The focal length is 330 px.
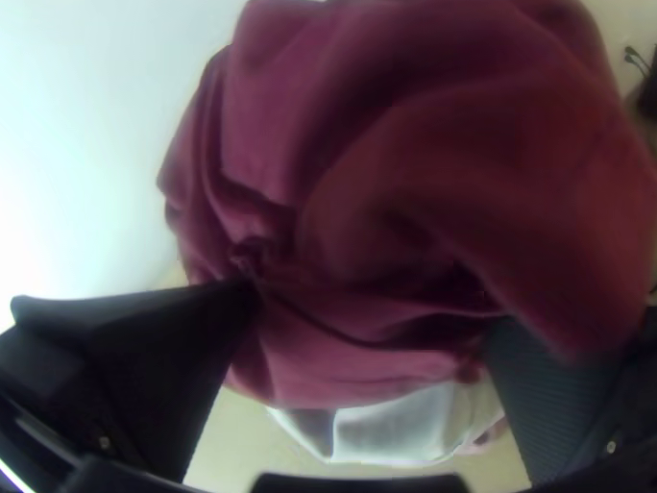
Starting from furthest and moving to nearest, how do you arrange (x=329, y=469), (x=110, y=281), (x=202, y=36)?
(x=110, y=281) > (x=202, y=36) > (x=329, y=469)

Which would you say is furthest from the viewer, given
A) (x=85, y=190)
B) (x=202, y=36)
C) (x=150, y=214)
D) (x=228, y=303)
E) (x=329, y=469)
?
(x=150, y=214)

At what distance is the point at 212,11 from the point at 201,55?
65 mm

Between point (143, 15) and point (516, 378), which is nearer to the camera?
point (516, 378)

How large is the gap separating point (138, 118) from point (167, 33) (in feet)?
0.442

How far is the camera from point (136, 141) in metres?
0.430

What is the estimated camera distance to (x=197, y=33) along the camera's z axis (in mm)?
347

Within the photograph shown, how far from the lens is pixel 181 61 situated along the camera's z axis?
368mm

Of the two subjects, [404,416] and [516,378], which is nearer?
[516,378]

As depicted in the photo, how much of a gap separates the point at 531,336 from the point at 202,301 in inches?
3.19

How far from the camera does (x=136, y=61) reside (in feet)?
1.129

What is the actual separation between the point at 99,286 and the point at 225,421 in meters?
0.522

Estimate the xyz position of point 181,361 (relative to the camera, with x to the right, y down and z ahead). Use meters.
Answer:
(-0.036, 0.029, 0.071)

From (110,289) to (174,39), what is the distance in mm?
563

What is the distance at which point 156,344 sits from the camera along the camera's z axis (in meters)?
0.062

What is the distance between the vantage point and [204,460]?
1.011 ft

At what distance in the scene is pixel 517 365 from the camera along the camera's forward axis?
0.239 ft

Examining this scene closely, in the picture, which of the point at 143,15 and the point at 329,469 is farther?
the point at 143,15

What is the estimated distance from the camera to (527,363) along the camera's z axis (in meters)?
0.068

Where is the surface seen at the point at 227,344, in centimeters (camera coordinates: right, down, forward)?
(-3.0, 2.9, 9.2)

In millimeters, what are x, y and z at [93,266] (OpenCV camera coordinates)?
(-505, 61, 577)

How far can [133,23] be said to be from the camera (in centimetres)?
30.2

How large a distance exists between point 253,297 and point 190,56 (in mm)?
413
